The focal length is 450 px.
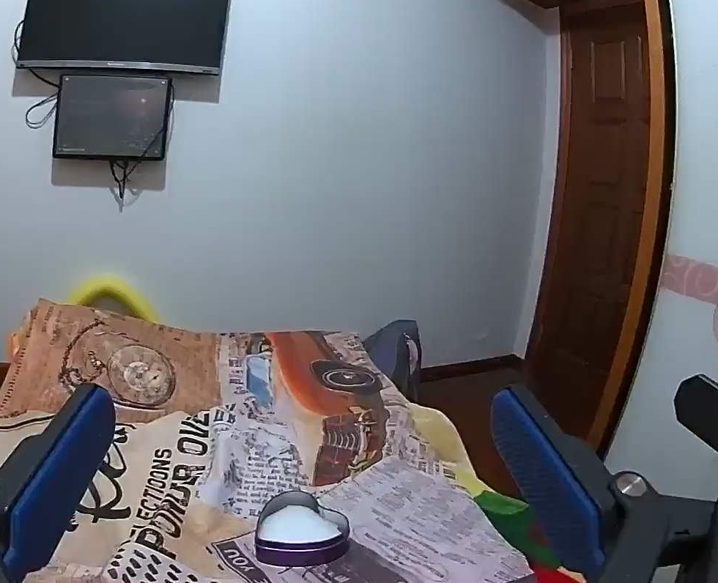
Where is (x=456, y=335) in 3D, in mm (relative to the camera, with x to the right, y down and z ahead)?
(496, 227, 2258)

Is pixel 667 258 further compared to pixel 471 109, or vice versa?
pixel 471 109

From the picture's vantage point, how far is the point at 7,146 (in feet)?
3.74

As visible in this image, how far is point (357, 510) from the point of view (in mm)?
510

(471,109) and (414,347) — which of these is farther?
(471,109)

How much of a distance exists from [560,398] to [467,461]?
5.345 feet

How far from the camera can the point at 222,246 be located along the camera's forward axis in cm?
160.4

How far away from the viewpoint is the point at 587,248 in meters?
2.03

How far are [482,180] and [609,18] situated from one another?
3.684 feet

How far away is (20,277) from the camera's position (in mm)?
1276

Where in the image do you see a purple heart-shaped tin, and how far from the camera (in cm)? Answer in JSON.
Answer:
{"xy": [300, 537], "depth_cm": 43.0}

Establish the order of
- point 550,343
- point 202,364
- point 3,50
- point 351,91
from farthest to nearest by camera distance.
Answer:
1. point 550,343
2. point 351,91
3. point 3,50
4. point 202,364

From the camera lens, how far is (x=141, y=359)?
763 millimetres

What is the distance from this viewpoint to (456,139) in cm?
194.9

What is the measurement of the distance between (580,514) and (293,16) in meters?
1.80

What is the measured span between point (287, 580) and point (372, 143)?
1.65m

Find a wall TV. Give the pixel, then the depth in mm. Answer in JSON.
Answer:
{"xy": [126, 12], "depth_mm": 1147}

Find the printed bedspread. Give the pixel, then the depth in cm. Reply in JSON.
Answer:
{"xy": [184, 469], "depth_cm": 51.7}

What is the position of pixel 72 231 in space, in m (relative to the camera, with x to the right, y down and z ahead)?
(-0.993, -0.200, 1.335)

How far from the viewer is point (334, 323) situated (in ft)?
6.25
